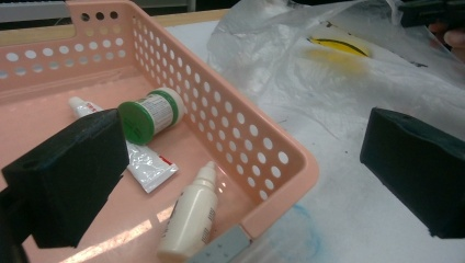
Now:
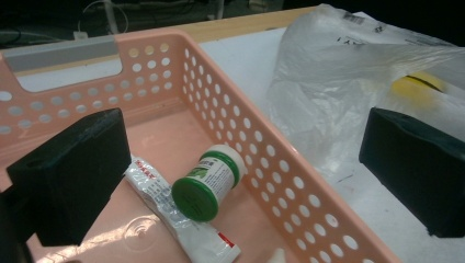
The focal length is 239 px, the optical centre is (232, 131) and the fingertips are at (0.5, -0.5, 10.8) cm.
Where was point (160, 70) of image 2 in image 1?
[112, 37]
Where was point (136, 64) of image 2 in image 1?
[89, 28]
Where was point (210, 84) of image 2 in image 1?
[158, 45]
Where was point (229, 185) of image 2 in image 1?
[167, 115]
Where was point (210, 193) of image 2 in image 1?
[147, 114]
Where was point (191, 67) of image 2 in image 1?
[139, 32]
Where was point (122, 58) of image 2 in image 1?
[74, 22]
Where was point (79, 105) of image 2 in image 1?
[35, 65]
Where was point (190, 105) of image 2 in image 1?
[142, 70]
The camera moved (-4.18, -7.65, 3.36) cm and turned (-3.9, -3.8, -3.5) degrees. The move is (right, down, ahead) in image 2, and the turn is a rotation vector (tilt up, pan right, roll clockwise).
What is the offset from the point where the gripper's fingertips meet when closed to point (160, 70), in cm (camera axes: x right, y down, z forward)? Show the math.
Match in image 1: (112, 37)
Lens distortion: small
Without the rotation = (112, 37) rotated by (3.9, 3.8, 3.5) degrees = (134, 14)
Parallax in y = 14 - 70 = -56 px
Pixels from centre = 14 - 131 = -117 px
Depth = (focal length × move down - pixels from centre × move ahead) / parallax = (239 × (-7.65) - (-117) × 3.36) / (-56) = (-1828.35 - (-393.12)) / (-56) = -1435.23 / (-56) = 25.6 cm
Right of the camera = (x - centre x) × depth / focal length = (160 - 232) × 25.6 / 239 = -7.7 cm
Down from the camera = (y - centre y) × depth / focal length = (70 - 131) × 25.6 / 239 = -6.5 cm
Offset = (right, down, depth) - fingertips = (-7.7, -6.5, 25.6) - (0.5, -0.5, 10.8) = (-8.2, -6.0, 14.8) cm
If I closed now, would that point be between the fingertips? no
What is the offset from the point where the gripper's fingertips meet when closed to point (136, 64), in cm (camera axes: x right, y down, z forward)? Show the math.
Match in image 1: (89, 28)
Lens distortion: small
Without the rotation = (89, 28) rotated by (3.9, 3.8, 3.5) degrees = (112, 4)
Parallax in y = 4 - 64 = -60 px
Pixels from centre = 4 - 131 = -127 px
Depth = (focal length × move down - pixels from centre × move ahead) / parallax = (239 × (-7.65) - (-127) × 3.36) / (-60) = (-1828.35 - (-426.72)) / (-60) = -1401.63 / (-60) = 23.4 cm
Right of the camera ≈ -9.5 cm
Down from the camera ≈ -6.7 cm
Offset = (right, down, depth) - fingertips = (-9.5, -6.7, 23.4) - (0.5, -0.5, 10.8) = (-10.0, -6.2, 12.6) cm
If I closed now, would that point be between the fingertips? no
